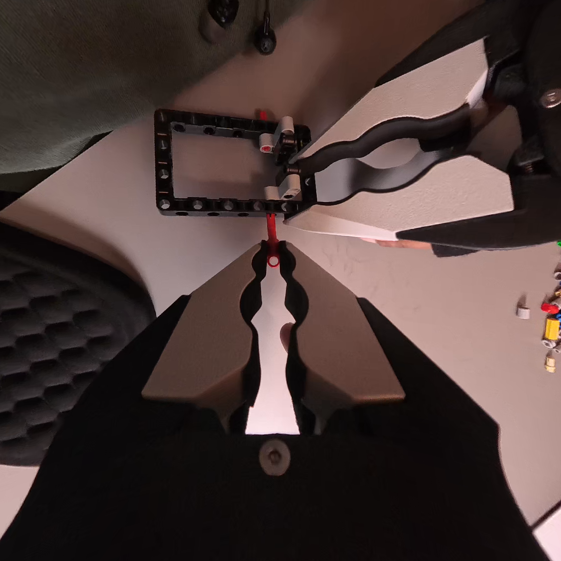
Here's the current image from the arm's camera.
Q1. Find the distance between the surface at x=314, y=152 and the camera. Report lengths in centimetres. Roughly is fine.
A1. 14 cm, roughly.

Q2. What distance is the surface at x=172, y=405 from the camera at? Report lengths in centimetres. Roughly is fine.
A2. Roughly 6 cm from the viewpoint.

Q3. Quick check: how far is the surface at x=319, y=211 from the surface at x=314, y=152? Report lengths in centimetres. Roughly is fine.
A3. I get 3 cm.

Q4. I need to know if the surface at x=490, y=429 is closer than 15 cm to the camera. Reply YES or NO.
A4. NO

